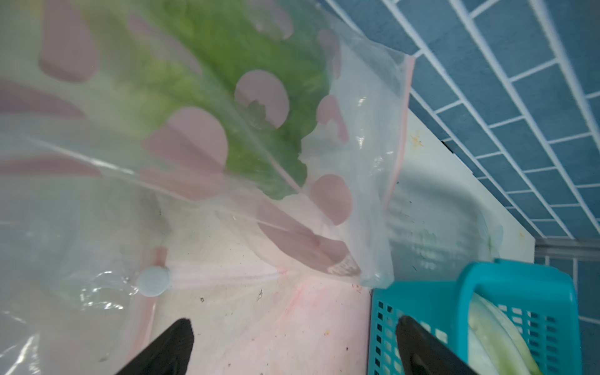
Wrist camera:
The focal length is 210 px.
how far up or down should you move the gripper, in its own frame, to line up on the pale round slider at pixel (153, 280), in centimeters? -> 2.2 cm down
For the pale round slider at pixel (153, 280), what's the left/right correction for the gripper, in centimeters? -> 9.6 cm left
